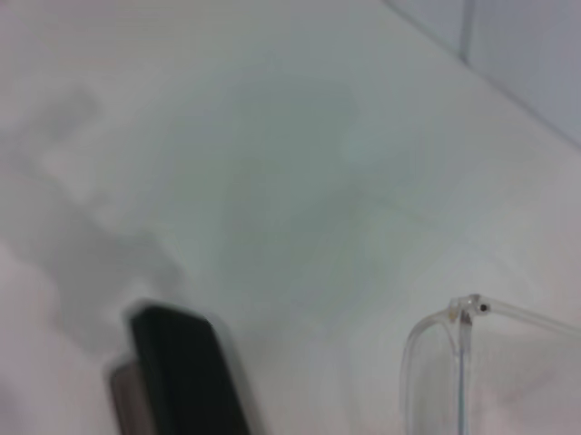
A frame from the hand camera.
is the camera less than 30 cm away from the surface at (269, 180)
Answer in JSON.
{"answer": false}
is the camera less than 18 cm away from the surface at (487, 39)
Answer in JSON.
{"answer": false}
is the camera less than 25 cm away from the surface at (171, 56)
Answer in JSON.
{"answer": false}
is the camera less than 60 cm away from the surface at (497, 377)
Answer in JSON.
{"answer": true}
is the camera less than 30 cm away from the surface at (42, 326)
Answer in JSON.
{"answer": false}
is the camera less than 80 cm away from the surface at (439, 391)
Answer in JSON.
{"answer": true}
